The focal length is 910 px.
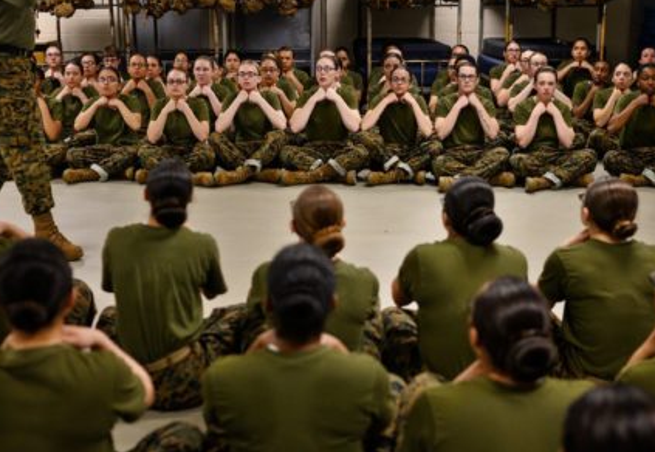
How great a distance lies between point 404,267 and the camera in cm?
313

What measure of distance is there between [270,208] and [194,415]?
3.24 meters

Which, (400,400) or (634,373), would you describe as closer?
(634,373)

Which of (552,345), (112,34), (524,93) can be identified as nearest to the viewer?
(552,345)

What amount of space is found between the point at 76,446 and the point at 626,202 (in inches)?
75.5

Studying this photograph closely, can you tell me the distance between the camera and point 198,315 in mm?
3304

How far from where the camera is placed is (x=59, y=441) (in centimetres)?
204

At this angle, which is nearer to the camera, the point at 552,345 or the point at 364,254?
the point at 552,345

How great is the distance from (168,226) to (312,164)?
13.2 feet

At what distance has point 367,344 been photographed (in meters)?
3.20

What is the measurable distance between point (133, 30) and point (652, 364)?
1010 centimetres

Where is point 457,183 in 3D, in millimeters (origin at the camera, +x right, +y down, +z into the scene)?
(451, -148, 3165)

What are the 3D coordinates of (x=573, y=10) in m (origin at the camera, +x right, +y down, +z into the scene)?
(3.35, -2.94, 12.42)

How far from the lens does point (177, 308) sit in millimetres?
3176

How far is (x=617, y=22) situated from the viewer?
1261 centimetres

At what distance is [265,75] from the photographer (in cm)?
772

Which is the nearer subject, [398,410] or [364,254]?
[398,410]

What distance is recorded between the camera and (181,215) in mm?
3199

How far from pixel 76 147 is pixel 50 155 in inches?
9.1

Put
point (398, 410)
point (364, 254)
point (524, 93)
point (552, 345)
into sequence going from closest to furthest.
1. point (552, 345)
2. point (398, 410)
3. point (364, 254)
4. point (524, 93)

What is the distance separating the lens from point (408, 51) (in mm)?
10785

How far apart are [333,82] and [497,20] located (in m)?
5.87

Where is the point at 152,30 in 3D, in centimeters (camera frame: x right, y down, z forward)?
(-241, -270, 1236)
